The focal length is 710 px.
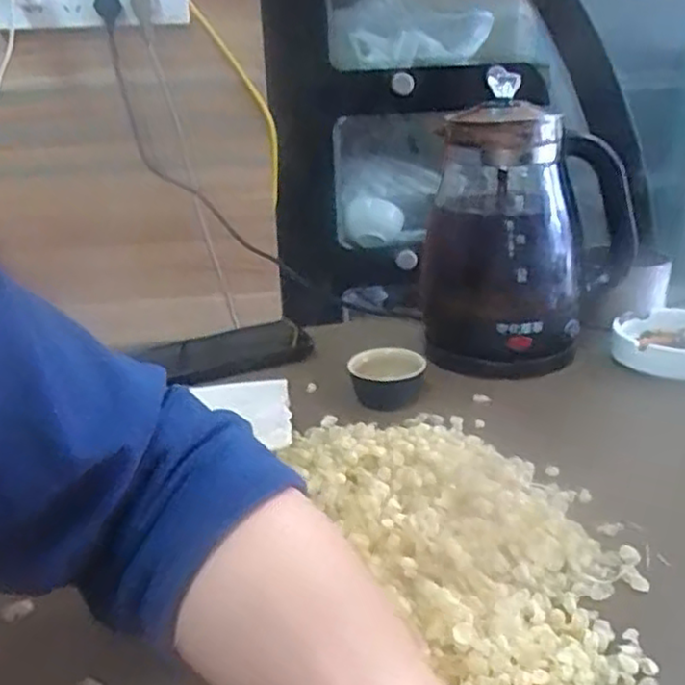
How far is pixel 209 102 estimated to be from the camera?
3.059 feet

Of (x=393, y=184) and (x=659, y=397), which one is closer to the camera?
(x=659, y=397)

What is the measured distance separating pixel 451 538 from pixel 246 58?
0.759m

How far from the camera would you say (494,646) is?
0.966 feet

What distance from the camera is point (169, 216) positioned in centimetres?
99.3

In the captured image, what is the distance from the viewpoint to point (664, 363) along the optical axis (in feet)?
1.845

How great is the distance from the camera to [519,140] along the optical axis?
53.0 centimetres

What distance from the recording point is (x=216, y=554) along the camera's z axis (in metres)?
0.243

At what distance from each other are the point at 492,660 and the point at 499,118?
392mm

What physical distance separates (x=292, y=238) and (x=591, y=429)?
2.688 feet

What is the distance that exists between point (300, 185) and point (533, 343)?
71.5cm

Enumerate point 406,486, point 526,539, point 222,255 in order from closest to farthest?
point 526,539, point 406,486, point 222,255

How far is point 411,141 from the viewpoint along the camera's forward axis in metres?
1.002

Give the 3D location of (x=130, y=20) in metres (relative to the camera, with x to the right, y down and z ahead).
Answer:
(-0.259, -0.393, 0.870)

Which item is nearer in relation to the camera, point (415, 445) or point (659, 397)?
point (415, 445)

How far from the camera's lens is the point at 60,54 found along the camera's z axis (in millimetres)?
889

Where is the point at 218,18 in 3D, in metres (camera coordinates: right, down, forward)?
(-0.157, -0.411, 0.904)

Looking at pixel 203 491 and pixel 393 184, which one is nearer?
pixel 203 491

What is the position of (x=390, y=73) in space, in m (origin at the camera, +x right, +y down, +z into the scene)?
(0.068, -0.383, 1.015)

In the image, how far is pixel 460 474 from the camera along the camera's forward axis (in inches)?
16.02

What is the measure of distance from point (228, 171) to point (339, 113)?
21.3 cm

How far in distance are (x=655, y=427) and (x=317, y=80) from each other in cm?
74.7

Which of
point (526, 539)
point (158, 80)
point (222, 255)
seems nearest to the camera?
point (526, 539)
